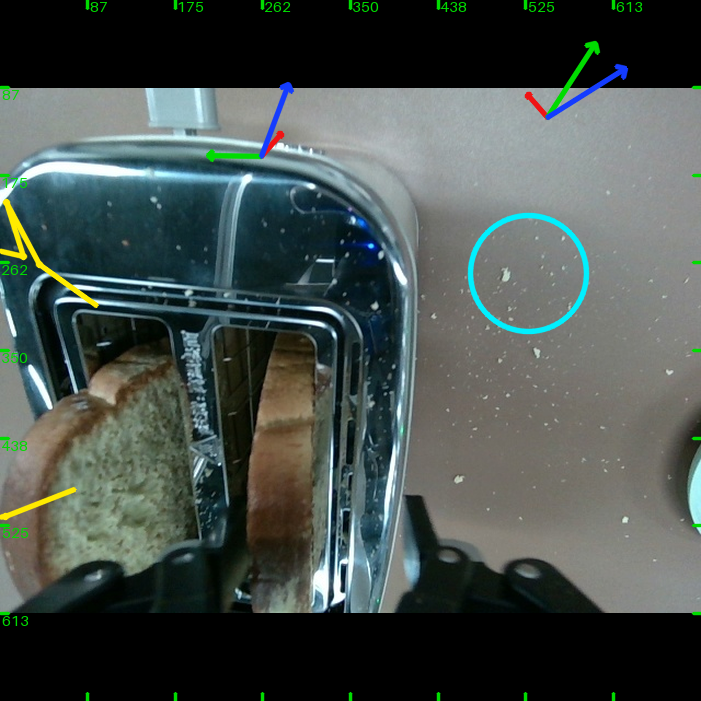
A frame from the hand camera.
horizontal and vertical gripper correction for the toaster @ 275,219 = 1.3 centimeters to the left, then 10.5 centimeters up
